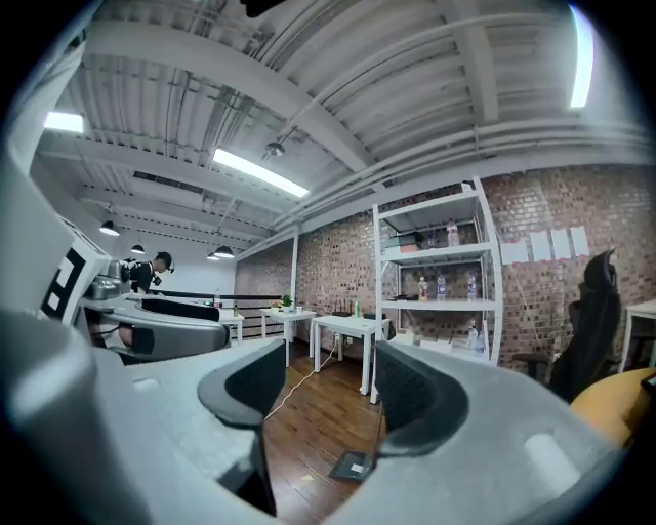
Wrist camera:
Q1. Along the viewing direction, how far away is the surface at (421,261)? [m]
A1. 1.61 m.

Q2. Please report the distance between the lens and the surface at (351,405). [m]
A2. 1.17 m.

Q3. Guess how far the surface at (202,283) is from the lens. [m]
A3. 4.66 m.

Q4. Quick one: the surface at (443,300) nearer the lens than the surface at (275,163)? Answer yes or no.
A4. Yes.

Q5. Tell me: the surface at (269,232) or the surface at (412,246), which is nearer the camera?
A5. The surface at (412,246).

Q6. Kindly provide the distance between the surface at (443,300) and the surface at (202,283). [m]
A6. 6.58 m.

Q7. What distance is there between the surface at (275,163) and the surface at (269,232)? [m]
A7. 2.68 m.

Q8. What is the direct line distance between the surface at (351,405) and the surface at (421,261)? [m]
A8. 1.67 m.

